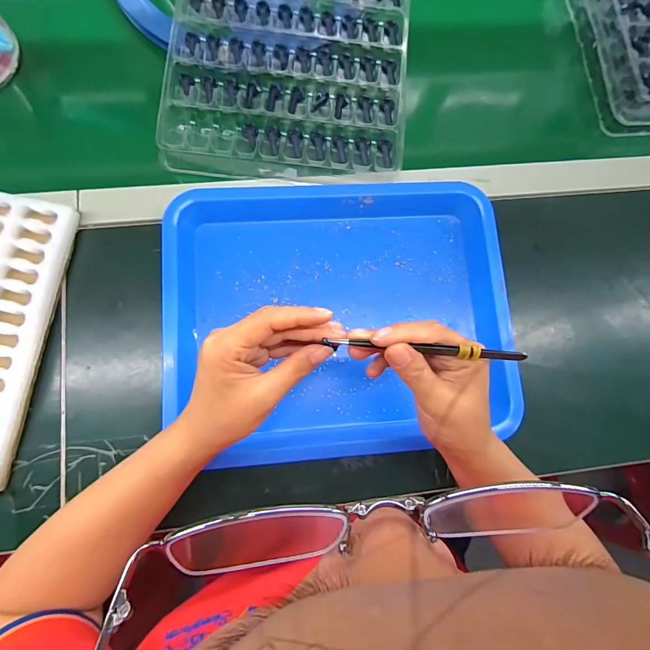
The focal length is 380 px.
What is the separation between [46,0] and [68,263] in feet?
1.249

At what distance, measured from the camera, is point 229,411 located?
25.9 cm

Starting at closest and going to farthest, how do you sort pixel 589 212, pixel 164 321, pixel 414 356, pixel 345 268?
1. pixel 414 356
2. pixel 164 321
3. pixel 345 268
4. pixel 589 212

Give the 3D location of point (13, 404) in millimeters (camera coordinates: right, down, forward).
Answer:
(-279, 72, 338)

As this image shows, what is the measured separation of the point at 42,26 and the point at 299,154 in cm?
41.7

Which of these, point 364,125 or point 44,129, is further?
point 44,129

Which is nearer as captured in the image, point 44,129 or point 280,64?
point 280,64

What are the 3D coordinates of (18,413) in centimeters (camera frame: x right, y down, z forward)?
(-27.8, 8.0, 34.2)

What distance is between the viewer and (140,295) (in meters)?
0.381

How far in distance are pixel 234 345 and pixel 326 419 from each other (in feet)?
0.517

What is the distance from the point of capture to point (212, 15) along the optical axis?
1.331 ft

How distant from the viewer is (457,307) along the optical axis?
0.397m

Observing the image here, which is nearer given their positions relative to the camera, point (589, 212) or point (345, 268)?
point (345, 268)

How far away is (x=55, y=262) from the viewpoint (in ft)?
1.190

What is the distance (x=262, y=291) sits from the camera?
38.7cm

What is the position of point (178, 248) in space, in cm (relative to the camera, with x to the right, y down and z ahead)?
(-14.2, -7.4, 36.6)

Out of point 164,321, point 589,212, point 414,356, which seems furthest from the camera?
point 589,212

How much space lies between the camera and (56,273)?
36.5cm

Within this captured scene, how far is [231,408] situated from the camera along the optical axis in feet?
0.847

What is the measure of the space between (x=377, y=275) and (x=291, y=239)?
0.099 meters

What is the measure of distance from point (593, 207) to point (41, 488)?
2.162ft

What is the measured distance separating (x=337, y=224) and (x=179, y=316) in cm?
18.7

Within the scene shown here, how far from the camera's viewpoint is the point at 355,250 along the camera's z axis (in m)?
0.400
